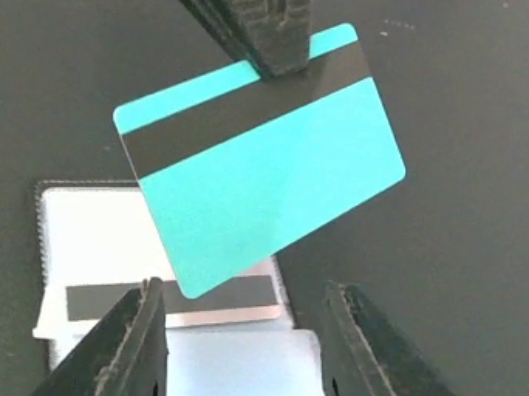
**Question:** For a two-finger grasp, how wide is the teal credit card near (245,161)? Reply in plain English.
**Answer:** The estimated width of the teal credit card near (245,161) is 5.3cm.

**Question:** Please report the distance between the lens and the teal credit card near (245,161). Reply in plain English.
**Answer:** From the viewpoint of this photo, the teal credit card near (245,161) is 16.9cm away.

